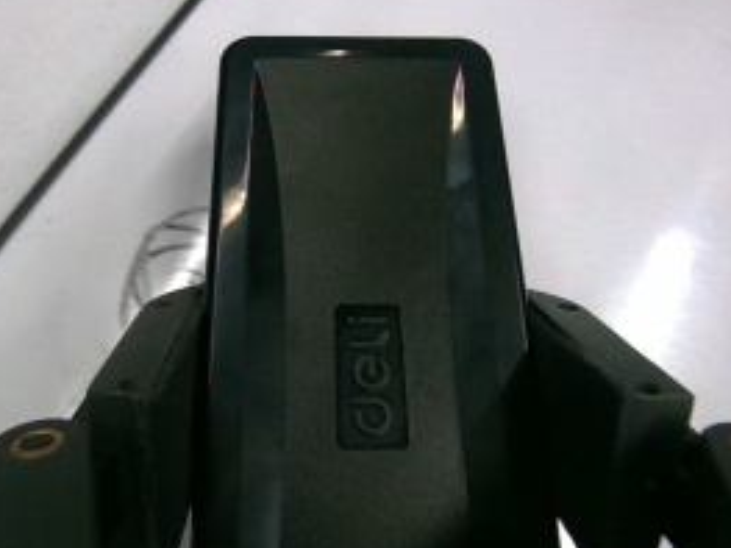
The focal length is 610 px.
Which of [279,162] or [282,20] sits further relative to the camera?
[282,20]

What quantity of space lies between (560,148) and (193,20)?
0.304 ft

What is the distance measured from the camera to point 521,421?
0.253 ft

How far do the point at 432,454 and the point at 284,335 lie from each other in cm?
2.3

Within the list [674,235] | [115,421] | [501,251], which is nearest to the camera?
[115,421]

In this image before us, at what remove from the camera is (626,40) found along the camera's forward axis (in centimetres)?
15.8

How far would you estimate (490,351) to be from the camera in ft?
0.264

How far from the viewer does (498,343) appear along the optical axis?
81 mm

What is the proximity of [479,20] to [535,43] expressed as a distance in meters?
0.015

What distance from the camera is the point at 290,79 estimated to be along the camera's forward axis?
9.5 centimetres

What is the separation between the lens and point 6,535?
4.8 centimetres

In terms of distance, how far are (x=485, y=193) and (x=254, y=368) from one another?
0.139 ft

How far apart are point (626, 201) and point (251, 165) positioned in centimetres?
9.0

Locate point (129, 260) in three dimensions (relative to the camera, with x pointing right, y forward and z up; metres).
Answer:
(-0.049, 0.121, 0.003)

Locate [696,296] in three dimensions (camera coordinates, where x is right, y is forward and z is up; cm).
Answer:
(6.8, 13.2, -0.5)

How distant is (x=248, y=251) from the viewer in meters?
0.082

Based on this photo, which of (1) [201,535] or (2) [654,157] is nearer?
(1) [201,535]

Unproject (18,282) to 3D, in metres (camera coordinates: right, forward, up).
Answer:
(-0.071, 0.117, -0.002)

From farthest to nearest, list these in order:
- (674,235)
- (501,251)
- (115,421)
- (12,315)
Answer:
(674,235)
(12,315)
(501,251)
(115,421)

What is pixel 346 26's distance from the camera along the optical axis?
15.0 cm

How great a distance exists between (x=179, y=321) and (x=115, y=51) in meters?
0.096

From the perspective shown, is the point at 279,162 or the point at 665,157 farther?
the point at 665,157

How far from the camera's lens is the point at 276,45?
97mm
